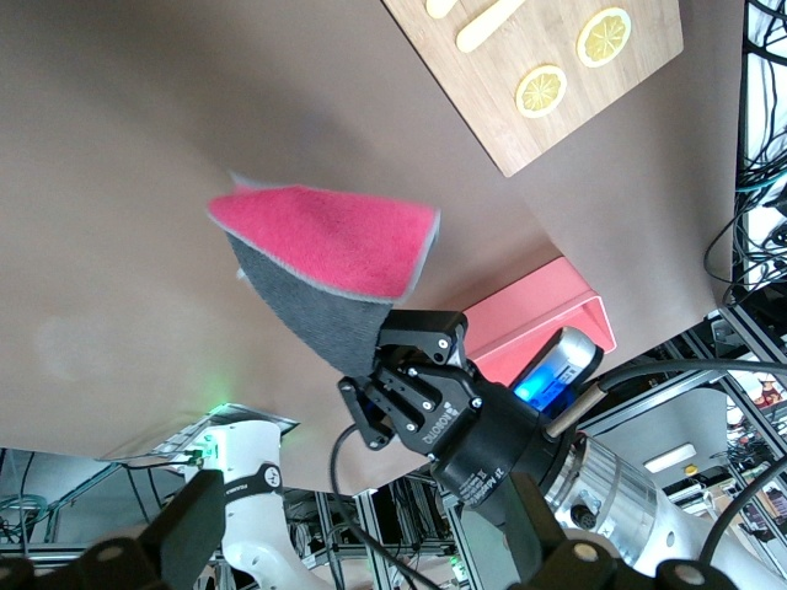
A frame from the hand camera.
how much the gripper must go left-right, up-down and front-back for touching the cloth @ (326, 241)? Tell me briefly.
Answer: Move the gripper 4.0 cm to the left, 8.8 cm up and 18.2 cm forward.
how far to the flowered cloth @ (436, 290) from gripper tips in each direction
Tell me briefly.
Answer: I don't see the flowered cloth anywhere in the frame.
